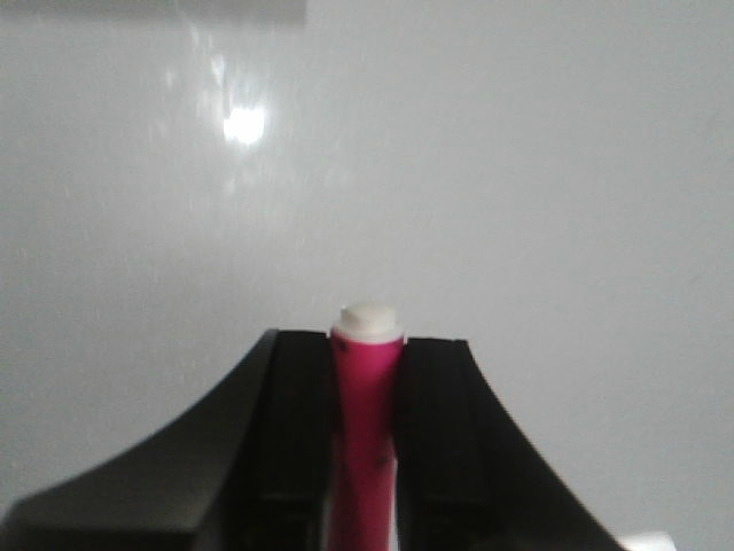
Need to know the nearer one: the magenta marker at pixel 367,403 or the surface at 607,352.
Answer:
The magenta marker at pixel 367,403 sits closer.
